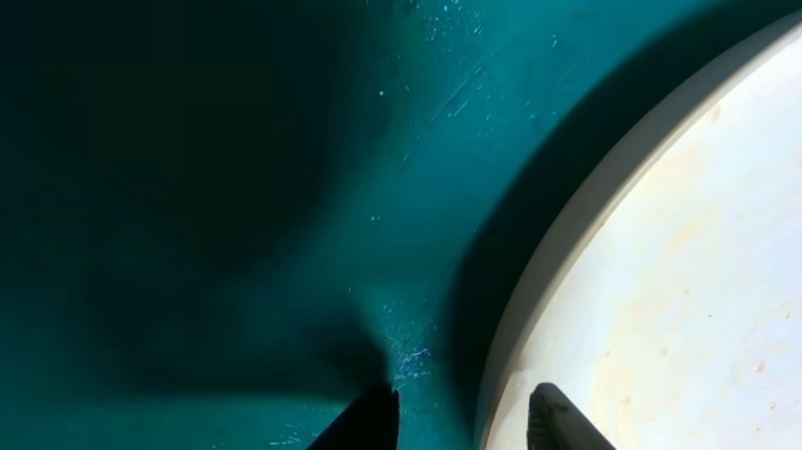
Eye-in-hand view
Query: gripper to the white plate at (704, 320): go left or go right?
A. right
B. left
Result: A.
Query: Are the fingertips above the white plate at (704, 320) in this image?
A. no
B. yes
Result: A.
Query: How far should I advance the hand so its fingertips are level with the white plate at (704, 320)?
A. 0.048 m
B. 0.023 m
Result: B.
